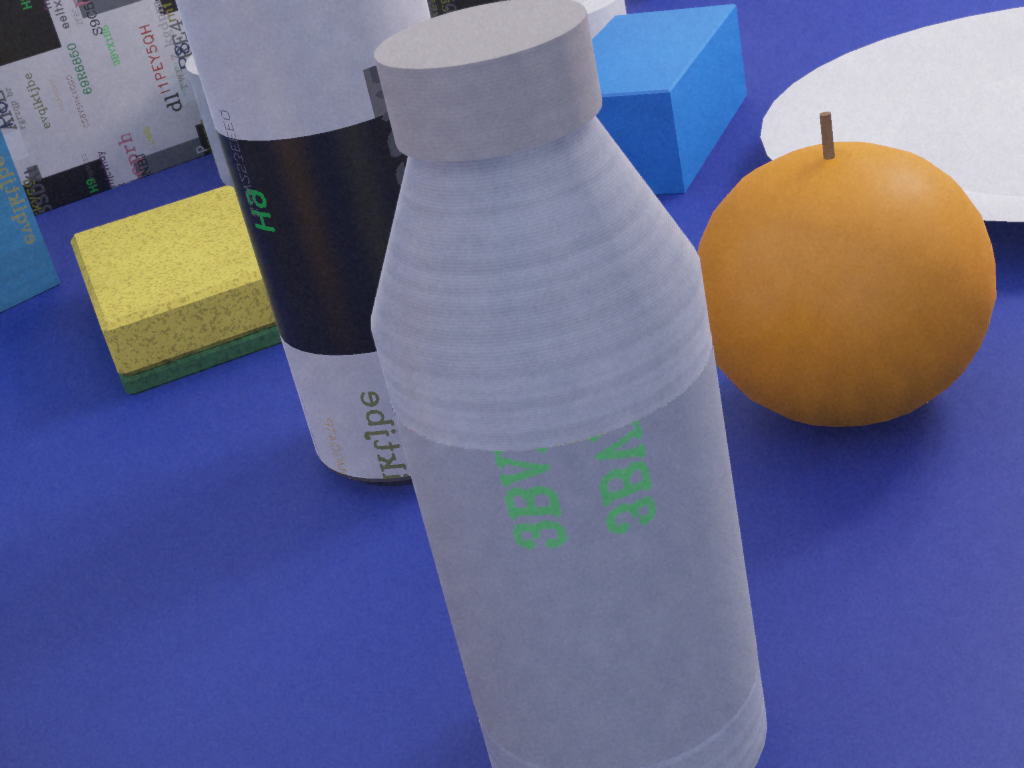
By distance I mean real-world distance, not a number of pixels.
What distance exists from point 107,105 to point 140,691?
357 millimetres

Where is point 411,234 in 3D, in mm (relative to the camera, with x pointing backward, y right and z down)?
(-198, -14, -21)

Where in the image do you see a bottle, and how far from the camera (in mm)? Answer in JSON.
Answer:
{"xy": [560, 407], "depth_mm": 194}

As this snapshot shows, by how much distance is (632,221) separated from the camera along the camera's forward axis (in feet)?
0.64

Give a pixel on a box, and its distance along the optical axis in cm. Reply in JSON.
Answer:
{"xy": [670, 88], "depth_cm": 45.4}

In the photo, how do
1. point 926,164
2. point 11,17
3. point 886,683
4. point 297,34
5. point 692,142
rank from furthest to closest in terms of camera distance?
point 11,17, point 692,142, point 926,164, point 297,34, point 886,683

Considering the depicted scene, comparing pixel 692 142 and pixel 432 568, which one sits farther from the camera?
pixel 692 142

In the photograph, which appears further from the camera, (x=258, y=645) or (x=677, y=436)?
(x=258, y=645)

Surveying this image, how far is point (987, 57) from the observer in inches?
19.75

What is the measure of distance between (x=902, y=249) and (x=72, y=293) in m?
0.32

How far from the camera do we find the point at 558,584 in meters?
0.21

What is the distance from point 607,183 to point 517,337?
25 mm

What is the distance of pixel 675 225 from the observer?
8.18 inches

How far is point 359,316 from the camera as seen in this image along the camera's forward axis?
31.7 centimetres

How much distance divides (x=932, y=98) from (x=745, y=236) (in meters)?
0.22

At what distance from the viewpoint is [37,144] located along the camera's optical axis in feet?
1.90

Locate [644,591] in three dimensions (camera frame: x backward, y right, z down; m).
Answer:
(-0.211, 0.020, 0.031)

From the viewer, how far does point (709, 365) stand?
0.688 feet

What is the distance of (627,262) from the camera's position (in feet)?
0.64
